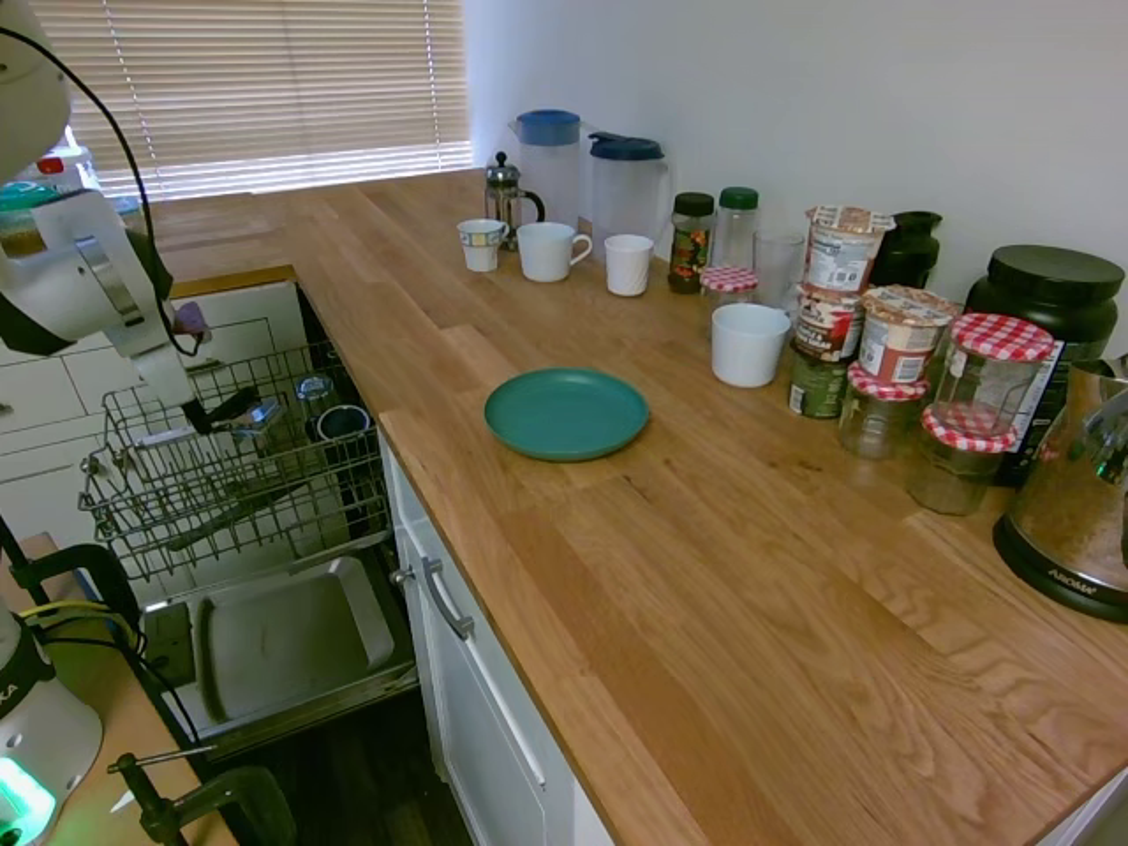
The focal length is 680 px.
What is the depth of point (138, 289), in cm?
76.2
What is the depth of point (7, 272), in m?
0.688
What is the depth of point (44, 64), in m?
0.574
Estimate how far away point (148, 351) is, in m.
0.845
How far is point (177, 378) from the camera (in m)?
0.864
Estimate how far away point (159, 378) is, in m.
0.853
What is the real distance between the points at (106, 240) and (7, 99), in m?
0.209
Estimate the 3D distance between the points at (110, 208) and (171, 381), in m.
0.212
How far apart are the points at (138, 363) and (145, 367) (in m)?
0.008
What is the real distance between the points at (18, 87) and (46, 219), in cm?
26.0
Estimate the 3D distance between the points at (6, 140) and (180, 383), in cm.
34.9
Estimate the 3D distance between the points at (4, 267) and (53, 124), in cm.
17.4
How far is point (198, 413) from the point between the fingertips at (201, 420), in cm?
2.5
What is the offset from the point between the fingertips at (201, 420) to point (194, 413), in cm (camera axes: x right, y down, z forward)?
0.3, -1.0, -2.5
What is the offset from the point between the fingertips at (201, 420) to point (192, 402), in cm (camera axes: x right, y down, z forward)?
0.7, -2.5, -3.7
